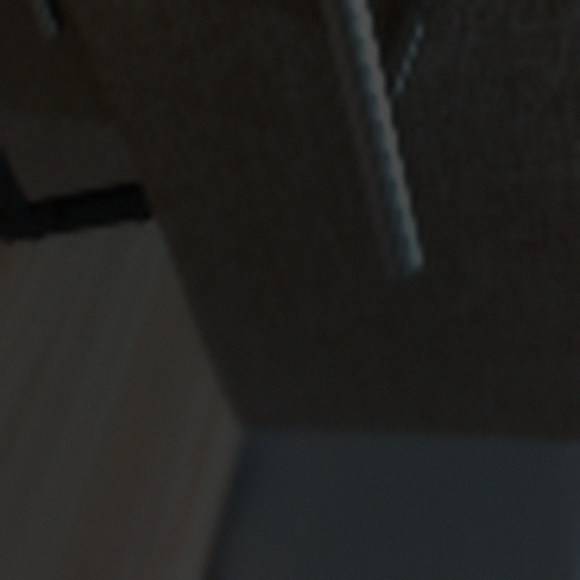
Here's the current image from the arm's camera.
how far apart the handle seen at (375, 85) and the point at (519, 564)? 51.9cm
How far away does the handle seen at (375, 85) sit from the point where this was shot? 17.9cm
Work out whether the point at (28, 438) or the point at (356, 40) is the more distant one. The point at (28, 438)
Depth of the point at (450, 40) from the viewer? 20.0cm
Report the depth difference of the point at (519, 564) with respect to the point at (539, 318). 39.5cm
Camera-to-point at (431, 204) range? 22.6cm
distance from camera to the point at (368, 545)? 66.6cm
